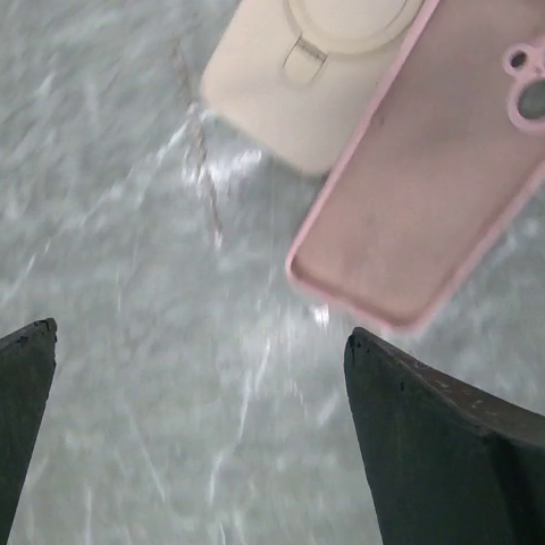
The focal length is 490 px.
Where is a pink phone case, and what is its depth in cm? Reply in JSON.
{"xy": [463, 136], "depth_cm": 21.2}
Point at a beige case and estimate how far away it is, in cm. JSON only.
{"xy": [303, 56], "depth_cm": 21.6}
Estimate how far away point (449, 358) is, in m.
0.248
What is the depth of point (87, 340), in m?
0.311
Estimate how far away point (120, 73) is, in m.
0.246
